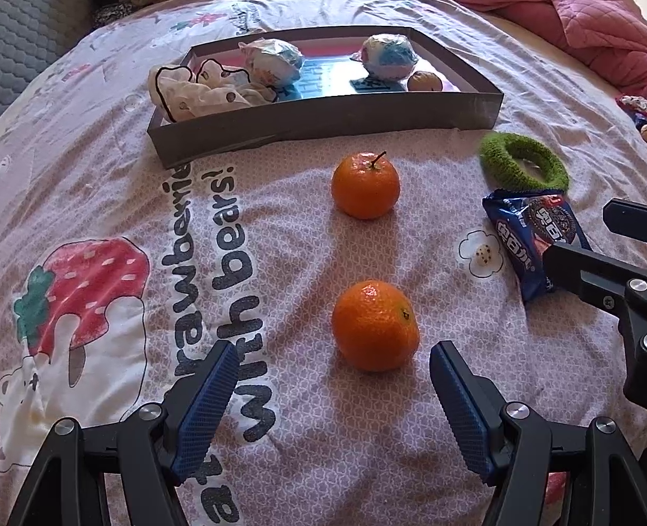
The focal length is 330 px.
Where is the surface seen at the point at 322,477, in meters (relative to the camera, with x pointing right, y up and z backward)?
(-0.001, -0.086, -0.110)

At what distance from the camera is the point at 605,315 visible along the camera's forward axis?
0.144 metres

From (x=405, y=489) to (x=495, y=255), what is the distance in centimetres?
13.6

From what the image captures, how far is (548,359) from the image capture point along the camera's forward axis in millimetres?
135

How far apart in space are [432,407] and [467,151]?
0.194m

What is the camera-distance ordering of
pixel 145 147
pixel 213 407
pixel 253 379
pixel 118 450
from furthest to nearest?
pixel 145 147 > pixel 253 379 > pixel 213 407 > pixel 118 450

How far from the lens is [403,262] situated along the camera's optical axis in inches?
6.70

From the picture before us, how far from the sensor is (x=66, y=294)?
154mm

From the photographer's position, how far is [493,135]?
0.205 meters

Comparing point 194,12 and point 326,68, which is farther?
point 194,12

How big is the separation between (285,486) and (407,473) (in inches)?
1.96

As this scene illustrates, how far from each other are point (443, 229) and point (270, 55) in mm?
209

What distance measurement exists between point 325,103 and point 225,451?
22.5 centimetres

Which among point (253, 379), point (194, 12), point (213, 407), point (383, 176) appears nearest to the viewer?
point (213, 407)

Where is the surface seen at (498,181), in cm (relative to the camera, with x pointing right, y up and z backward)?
(12.0, 5.7, -19.6)

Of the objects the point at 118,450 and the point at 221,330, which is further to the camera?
the point at 221,330

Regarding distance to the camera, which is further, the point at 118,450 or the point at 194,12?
the point at 194,12

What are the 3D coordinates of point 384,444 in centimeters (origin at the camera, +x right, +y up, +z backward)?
(2.4, -7.4, -11.7)

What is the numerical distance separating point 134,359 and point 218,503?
0.081 meters

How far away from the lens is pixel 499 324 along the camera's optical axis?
14.9 cm

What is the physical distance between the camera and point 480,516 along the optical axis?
3.72 inches

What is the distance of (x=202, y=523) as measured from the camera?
0.327 ft

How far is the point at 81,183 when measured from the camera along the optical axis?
0.728 feet
